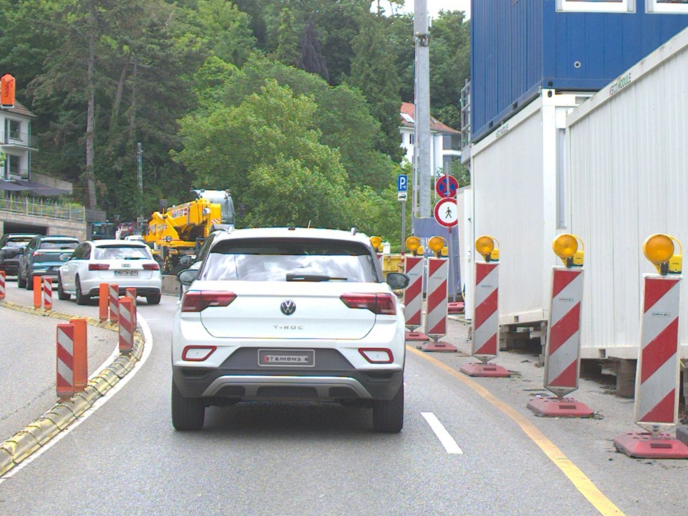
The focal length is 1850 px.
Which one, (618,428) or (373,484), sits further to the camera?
(618,428)

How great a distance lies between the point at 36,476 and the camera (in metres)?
11.6

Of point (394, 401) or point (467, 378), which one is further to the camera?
point (467, 378)

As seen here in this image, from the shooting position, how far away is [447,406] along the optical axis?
54.9 feet

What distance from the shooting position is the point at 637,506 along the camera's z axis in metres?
10.6

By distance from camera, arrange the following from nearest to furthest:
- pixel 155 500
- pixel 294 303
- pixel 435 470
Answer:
pixel 155 500, pixel 435 470, pixel 294 303

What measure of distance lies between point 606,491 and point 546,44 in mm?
13112

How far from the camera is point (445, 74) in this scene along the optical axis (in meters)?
51.7

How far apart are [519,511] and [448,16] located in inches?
1657

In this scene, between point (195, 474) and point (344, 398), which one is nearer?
point (195, 474)

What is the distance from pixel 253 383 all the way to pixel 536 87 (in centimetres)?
1199

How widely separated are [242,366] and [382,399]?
103 centimetres

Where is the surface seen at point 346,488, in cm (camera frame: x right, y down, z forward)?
(1, 139, 1117)

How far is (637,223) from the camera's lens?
17975mm

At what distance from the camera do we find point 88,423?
14796 mm

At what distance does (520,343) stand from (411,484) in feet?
45.6

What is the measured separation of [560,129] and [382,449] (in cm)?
985

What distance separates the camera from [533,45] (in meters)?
24.6

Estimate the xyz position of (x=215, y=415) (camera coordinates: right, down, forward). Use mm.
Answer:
(-951, 1160, 13734)

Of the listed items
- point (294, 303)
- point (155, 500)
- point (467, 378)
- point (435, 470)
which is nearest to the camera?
point (155, 500)

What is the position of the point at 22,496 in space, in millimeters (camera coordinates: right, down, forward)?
(-1852, 1366, 10657)

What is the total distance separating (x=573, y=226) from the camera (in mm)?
22406

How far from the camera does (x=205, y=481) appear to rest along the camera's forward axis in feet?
37.3
